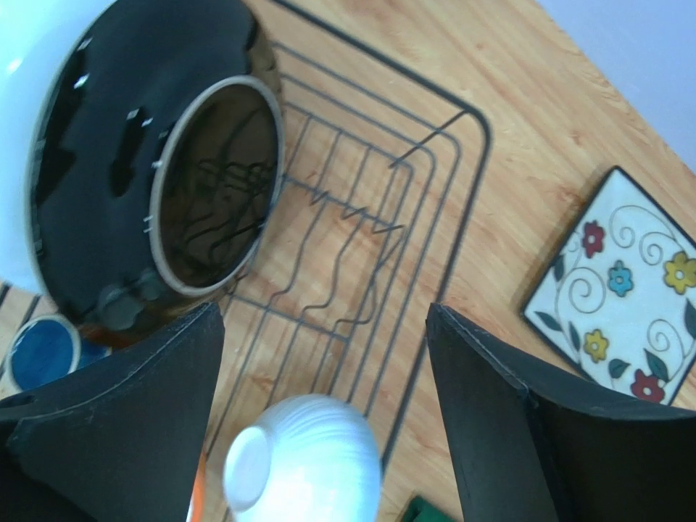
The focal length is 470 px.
Tell me if the gripper is on the right or left side of the dark glossy plate near (157, 175) as shown in the photo.
right
What camera-frame translation would place the dish rack near (331, 294) exactly where the dark glossy plate near (157, 175) is (left/right, up/down, forward/back)?
left: 0.088 m, up: 0.074 m, back: 0.194 m
